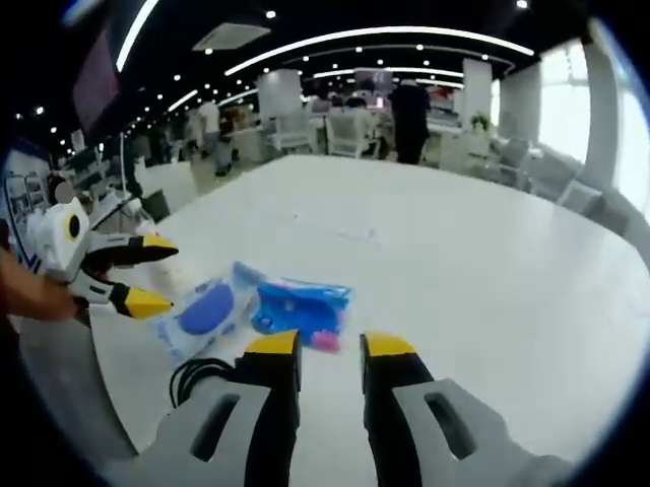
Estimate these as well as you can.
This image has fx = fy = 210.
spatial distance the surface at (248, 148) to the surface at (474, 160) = 4.24 m
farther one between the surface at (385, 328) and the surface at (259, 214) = the surface at (259, 214)
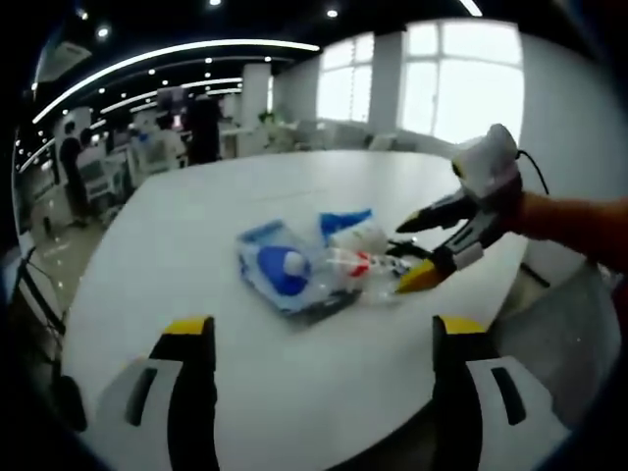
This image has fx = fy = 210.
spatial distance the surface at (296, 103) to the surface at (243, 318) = 5.80 m
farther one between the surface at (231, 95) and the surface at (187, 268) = the surface at (231, 95)
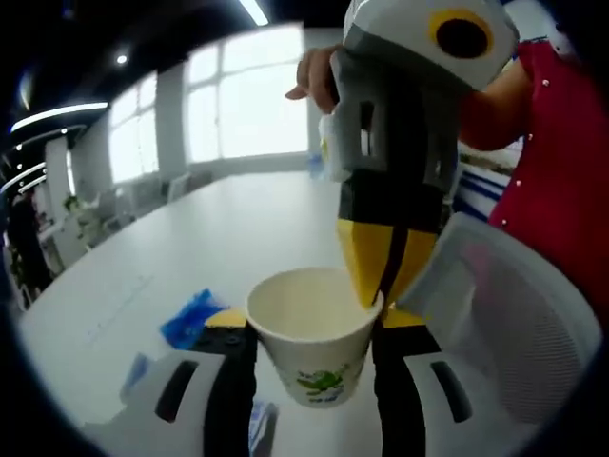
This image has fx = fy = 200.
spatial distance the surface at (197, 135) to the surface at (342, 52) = 2.98 m
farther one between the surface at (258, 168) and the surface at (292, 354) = the surface at (258, 168)
